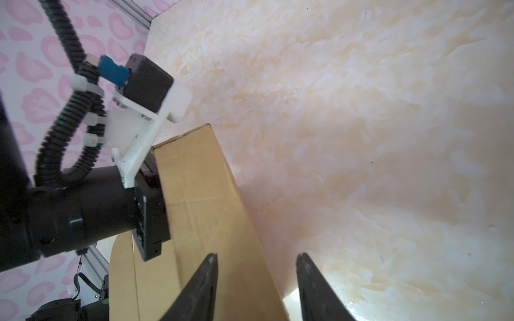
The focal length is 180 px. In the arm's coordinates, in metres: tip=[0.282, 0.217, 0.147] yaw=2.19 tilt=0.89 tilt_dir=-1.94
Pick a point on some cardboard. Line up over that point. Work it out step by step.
Cardboard: at (207, 230)
Where the gripper would land: (322, 232)
Error right in the image ≈ -0.035 m
Error up in the image ≈ 0.014 m
Image right, in the arm's axes = (cos(yaw), sin(yaw)) = (cos(2.19), sin(2.19)) = (-0.580, 0.814)
Image up, in the arm's axes = (-sin(yaw), cos(yaw)) = (-0.814, -0.580)
Move = error right · image right + error up · image up = -0.035 · (-0.580, 0.814) + 0.014 · (-0.814, -0.580) = (0.009, -0.037) m
New position = tip + move = (0.282, 0.217) + (0.009, -0.037) = (0.291, 0.180) m
Length of the move = √(0.009² + (-0.037)²) = 0.038 m
Lined up to begin with (within 0.02 m)? 0.038 ≥ 0.02, so no
